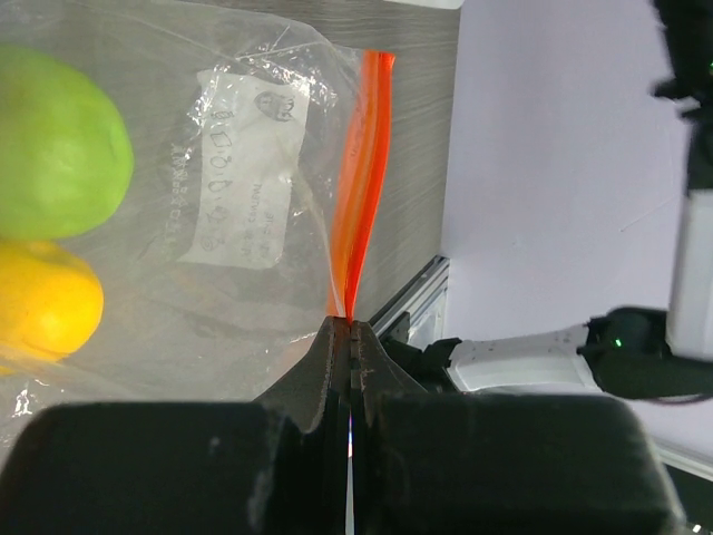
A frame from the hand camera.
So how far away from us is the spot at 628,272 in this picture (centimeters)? around 75.8cm
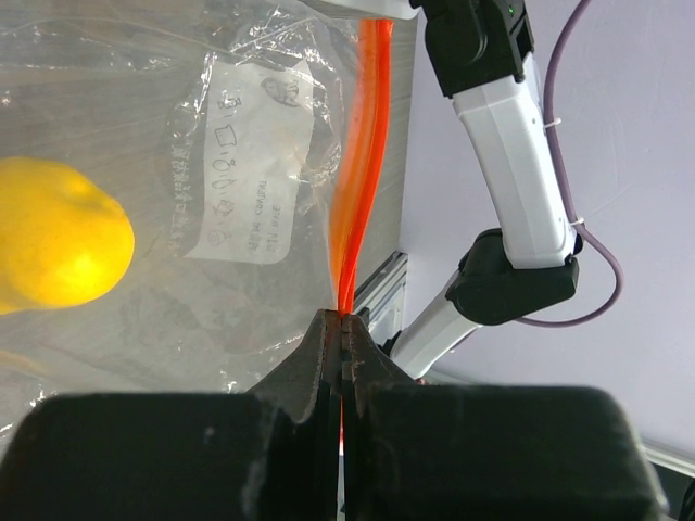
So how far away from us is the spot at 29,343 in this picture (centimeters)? around 26.6cm
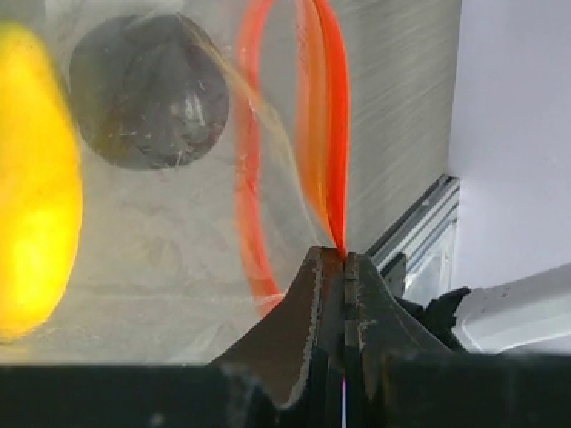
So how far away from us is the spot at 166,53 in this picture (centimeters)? around 35.5cm
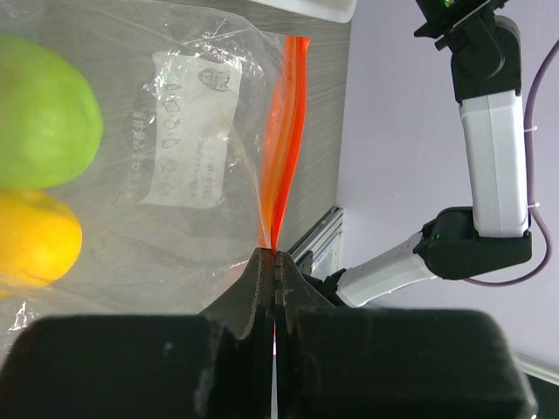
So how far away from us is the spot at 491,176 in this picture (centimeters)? around 38.3cm
